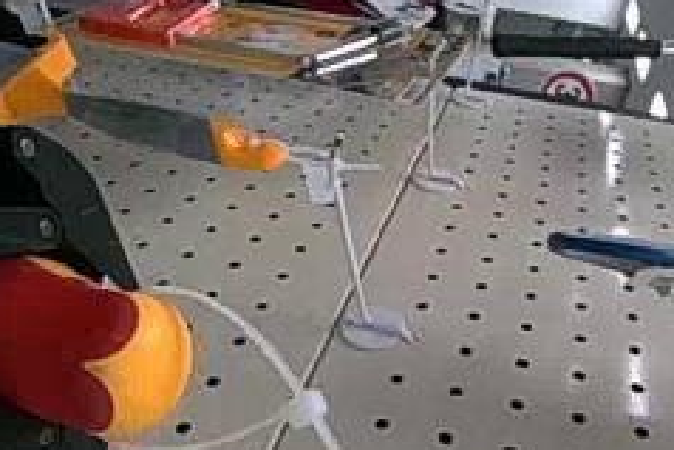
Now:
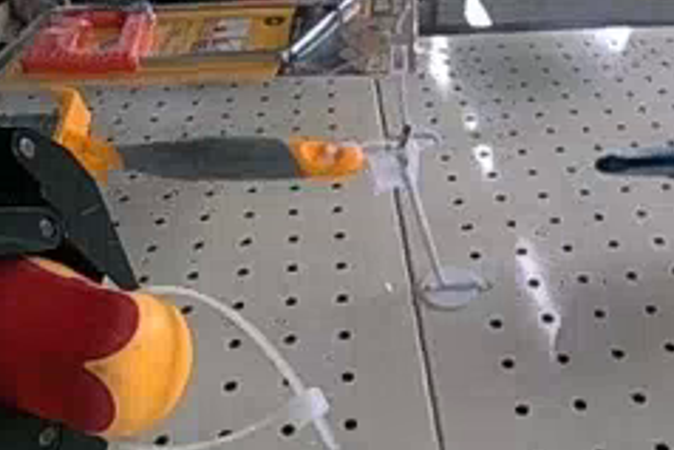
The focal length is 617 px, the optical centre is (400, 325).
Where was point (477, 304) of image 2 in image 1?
[390, 353]
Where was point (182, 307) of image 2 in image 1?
hidden
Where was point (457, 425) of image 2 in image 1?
out of view
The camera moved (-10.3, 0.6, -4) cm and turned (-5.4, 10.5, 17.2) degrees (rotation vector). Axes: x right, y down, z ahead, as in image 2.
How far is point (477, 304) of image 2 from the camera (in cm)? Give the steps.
Match in image 1: (390, 353)
Lens distortion: small
Without the rotation = (390, 353) rotated by (5.4, -10.5, -17.2) degrees = (277, 314)
Shift in x = 277 - 477 = -200 px
Pixels from centre = 277 - 400 = -123 px
Depth = (focal length * move right - pixels from centre * move ahead) / shift = (617 * (-10.3) - (-123) * (-4)) / (-200) = (-6355.1 - 492) / (-200) = -6847.1 / (-200) = 34.2 cm
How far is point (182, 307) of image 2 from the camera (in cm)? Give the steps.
Match in image 1: hidden, so can't triangulate
Estimated depth ≈ 34.3 cm
